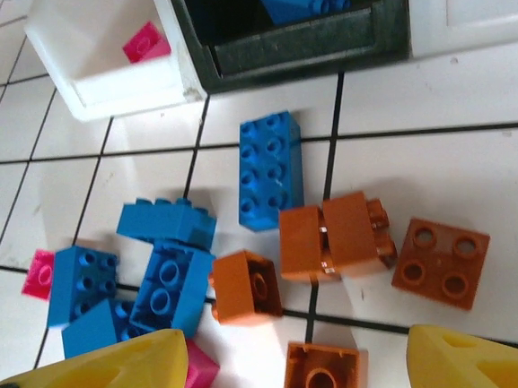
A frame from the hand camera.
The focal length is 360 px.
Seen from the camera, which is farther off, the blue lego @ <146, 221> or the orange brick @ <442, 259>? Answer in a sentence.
I think the blue lego.

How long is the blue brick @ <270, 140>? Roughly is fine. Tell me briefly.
About 64 mm, I think.

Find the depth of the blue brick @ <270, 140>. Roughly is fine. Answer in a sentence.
It's about 193 mm away.

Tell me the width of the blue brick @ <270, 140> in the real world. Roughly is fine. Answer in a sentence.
I'd say 35 mm.

